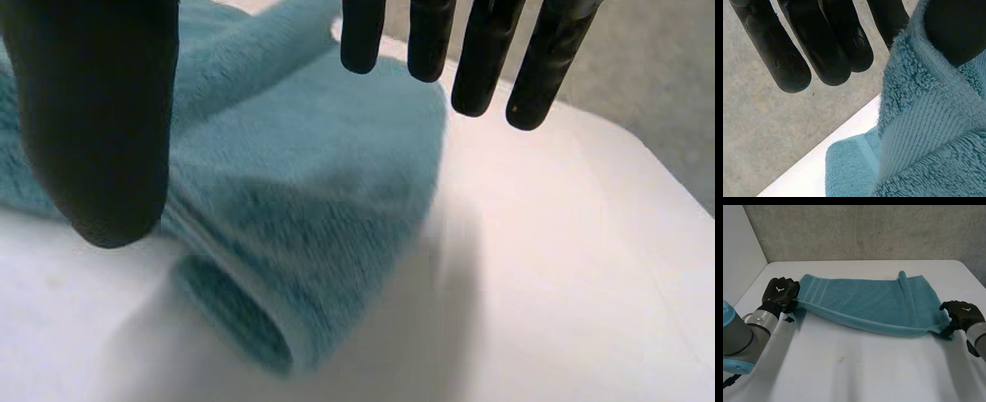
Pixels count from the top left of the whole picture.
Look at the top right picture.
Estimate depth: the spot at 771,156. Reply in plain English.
From where the picture was taken, the spot at 771,156 is about 61.3 centimetres away.
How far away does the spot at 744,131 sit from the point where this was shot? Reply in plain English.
Along the camera's viewing axis, the spot at 744,131 is 59.5 centimetres out.
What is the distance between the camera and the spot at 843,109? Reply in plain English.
In camera coordinates, the spot at 843,109 has a depth of 64.8 centimetres.
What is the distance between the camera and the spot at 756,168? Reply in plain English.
The distance between the camera and the spot at 756,168 comes out to 60.7 centimetres.
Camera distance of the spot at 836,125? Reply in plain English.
From the viewpoint of this photo, the spot at 836,125 is 64.5 centimetres away.
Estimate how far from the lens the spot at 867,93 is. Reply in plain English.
The camera is separated from the spot at 867,93 by 66.1 centimetres.
